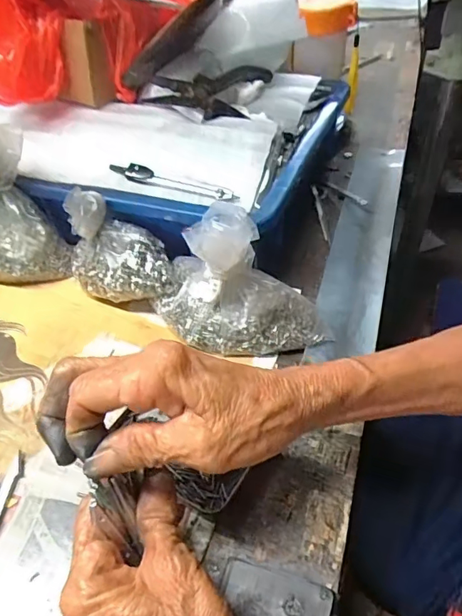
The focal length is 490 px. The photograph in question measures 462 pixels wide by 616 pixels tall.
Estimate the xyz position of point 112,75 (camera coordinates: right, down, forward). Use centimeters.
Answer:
(-11.5, -22.7, 47.4)

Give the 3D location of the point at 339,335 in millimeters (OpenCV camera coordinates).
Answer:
(83, 21, 371)

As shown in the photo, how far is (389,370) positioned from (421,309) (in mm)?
1000

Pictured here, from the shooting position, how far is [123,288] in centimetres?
39.2

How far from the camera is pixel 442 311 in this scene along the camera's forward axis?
3.889ft

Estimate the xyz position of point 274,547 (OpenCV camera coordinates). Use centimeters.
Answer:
(2.5, 13.6, 27.5)

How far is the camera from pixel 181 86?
43.6cm

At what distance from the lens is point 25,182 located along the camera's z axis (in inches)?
17.26

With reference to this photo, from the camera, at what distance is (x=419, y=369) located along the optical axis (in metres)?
0.257

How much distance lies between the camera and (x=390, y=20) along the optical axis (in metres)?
0.975

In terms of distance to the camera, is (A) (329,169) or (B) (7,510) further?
(A) (329,169)

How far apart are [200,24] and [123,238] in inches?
8.55

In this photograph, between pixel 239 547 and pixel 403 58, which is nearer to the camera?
pixel 239 547

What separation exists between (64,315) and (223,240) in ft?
0.611

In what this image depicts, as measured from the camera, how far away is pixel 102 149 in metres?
0.436

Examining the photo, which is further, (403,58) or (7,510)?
(403,58)

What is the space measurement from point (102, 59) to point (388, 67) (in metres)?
0.513

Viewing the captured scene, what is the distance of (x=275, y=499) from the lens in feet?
0.972

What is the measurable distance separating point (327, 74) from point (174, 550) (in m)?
0.605

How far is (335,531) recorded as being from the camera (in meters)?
0.278

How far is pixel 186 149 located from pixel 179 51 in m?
0.100

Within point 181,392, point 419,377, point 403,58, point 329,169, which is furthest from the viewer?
point 403,58

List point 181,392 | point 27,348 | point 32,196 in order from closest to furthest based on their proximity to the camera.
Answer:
point 181,392 < point 27,348 < point 32,196
